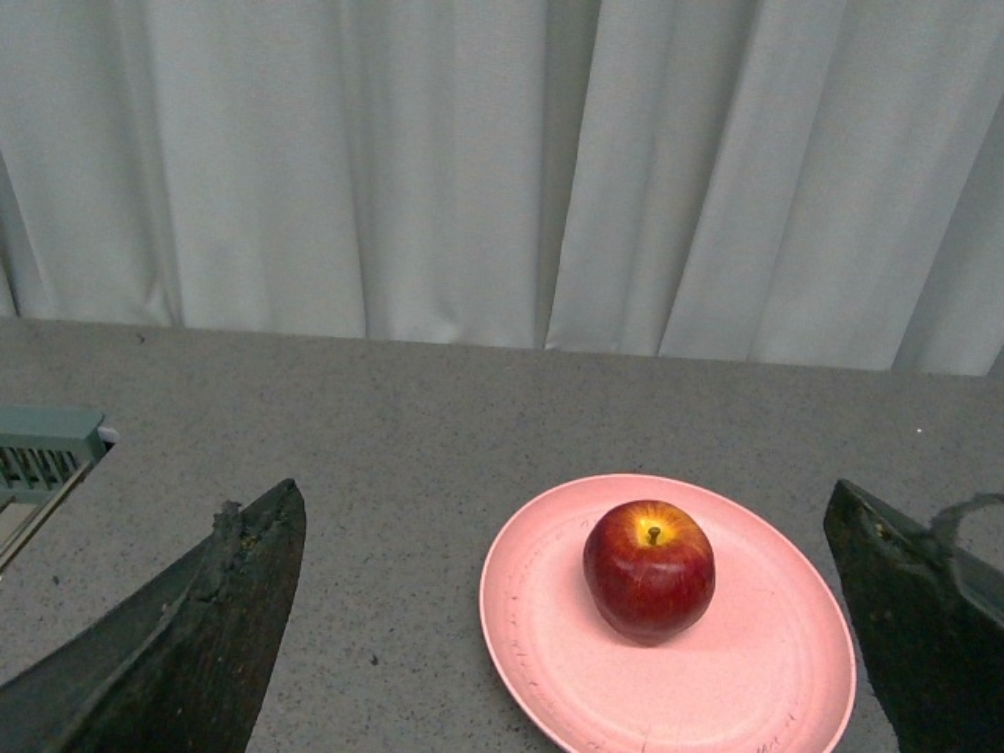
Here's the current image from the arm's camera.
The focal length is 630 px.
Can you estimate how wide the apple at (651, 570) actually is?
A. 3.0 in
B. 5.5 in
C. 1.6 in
A
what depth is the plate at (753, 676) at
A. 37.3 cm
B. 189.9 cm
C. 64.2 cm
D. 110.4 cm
A
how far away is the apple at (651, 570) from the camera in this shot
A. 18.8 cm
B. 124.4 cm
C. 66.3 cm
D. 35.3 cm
D
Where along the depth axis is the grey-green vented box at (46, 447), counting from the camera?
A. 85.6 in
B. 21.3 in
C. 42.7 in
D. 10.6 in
B
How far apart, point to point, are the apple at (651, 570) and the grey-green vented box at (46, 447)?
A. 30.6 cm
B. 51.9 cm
B
